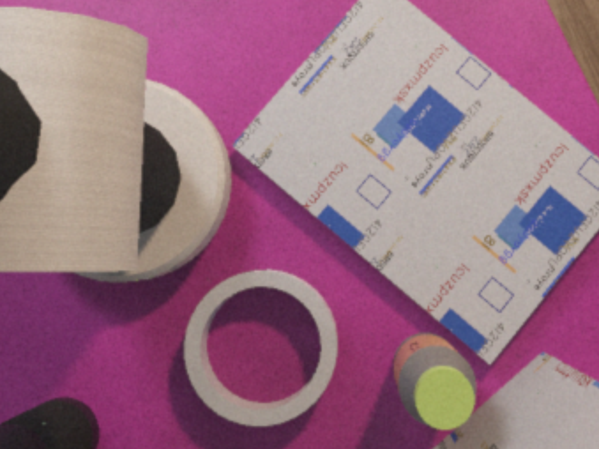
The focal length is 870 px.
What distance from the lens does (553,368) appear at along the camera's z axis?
20.40 inches

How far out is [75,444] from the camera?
0.540 metres

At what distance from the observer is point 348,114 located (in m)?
0.571

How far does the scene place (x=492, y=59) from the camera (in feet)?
1.899

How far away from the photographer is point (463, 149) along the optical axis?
1.855 ft

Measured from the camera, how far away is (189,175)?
55.5cm

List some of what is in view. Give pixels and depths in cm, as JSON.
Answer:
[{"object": "bottle", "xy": [433, 380], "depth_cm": 44.8}]
